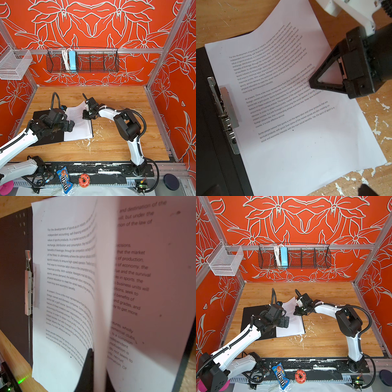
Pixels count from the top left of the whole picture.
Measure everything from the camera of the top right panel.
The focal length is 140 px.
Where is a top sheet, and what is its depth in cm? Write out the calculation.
Location: (291, 147)
Edge pixels: (252, 32), (322, 186)
Span in the image = √((322 - 252)² + (186 - 32)²) = 169 px
True span ≈ 31.1 cm
Distance = focal length · true span / span in the image = 140 · 31.1 / 169 = 25.8 cm
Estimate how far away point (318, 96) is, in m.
0.277
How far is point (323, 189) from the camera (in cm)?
24.7
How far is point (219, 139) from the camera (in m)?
0.244
